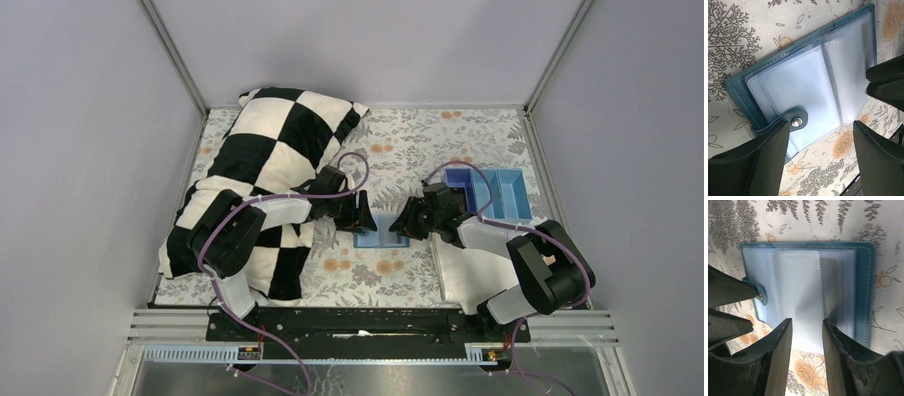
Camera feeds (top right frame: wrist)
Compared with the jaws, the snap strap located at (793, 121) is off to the left.
